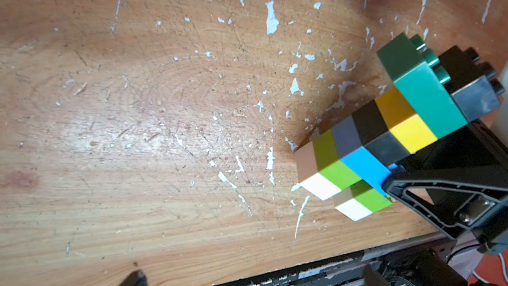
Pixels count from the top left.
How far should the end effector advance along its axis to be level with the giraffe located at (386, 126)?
11.3 centimeters
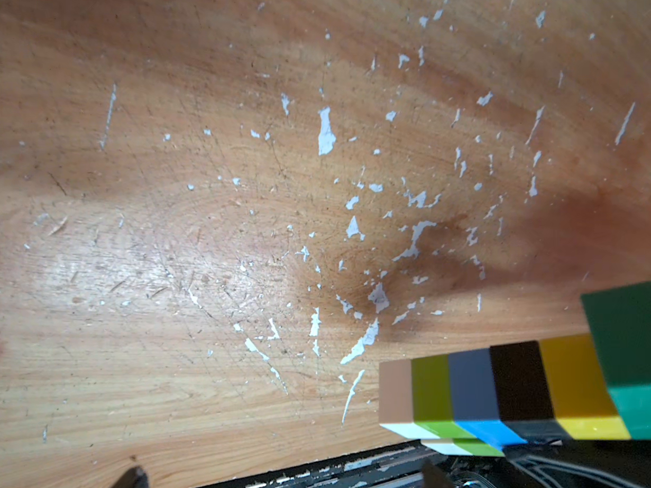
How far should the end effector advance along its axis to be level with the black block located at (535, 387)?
6.3 centimeters
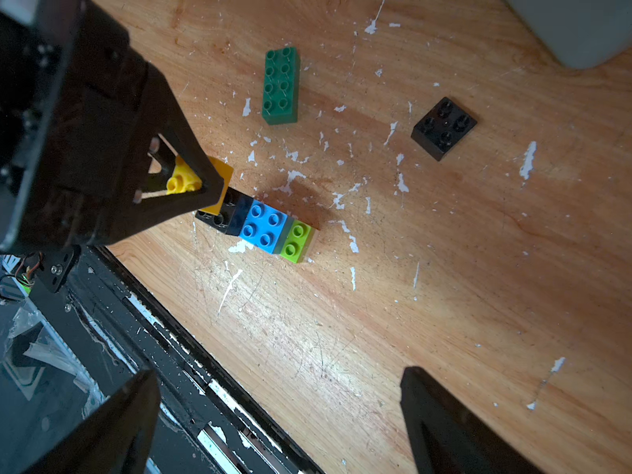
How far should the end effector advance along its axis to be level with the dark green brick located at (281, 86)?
22.4 centimeters
